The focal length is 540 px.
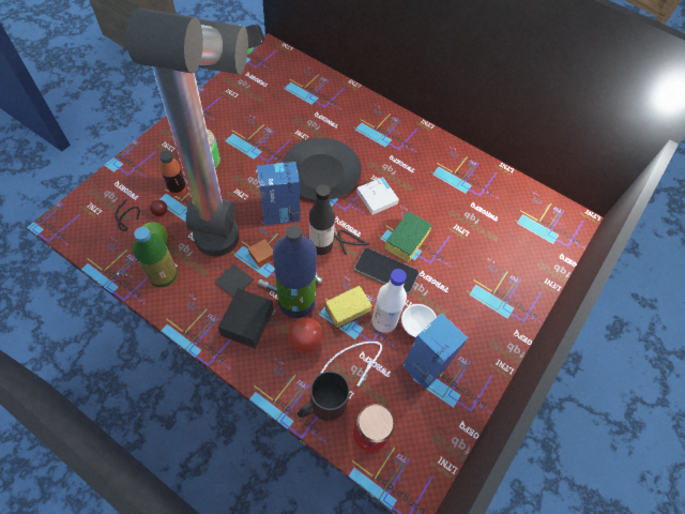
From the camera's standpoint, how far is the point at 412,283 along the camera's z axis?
1318 millimetres

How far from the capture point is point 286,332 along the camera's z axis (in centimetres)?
124.7

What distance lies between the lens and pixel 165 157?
1.304 m

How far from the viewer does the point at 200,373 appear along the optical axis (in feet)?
6.118

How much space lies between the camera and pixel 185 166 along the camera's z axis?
42.48 inches

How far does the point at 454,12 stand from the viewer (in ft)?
4.212

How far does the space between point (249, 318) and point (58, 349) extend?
1050 mm

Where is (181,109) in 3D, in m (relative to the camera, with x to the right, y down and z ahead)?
(-0.281, -0.257, 0.945)

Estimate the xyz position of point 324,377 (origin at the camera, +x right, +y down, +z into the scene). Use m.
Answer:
(-0.037, 0.252, 1.134)

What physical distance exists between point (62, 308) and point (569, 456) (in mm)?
1834

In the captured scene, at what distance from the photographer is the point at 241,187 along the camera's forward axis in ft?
4.723

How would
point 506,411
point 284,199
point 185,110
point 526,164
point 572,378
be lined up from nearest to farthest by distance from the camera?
point 185,110 → point 506,411 → point 284,199 → point 526,164 → point 572,378

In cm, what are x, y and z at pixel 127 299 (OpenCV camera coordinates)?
(-50.2, 9.9, 126.5)

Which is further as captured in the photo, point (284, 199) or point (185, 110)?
point (284, 199)

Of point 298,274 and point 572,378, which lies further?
point 572,378

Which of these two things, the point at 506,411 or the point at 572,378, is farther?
the point at 572,378

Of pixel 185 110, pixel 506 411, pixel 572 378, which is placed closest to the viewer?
pixel 185 110

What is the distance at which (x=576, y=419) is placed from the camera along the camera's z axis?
1.858 m

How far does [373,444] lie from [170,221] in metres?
0.748

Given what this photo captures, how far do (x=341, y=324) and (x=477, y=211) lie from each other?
0.496 m

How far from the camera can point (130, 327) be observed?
1932mm

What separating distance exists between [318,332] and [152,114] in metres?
1.686

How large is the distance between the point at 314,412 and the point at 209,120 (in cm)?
88.5
